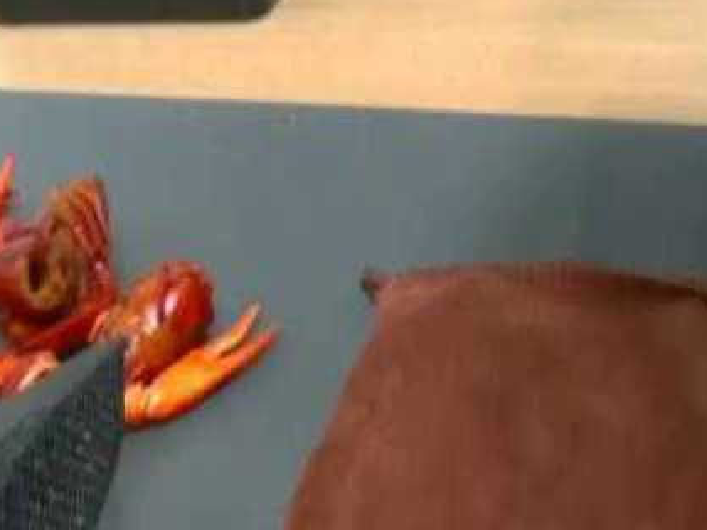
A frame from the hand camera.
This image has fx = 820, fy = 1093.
The estimated depth of pixel (487, 527) from the camera is 230 mm.
The camera sees pixel (68, 49) at a depth of 616 mm.
Measured from the camera, pixel (445, 22) is 587 mm away.
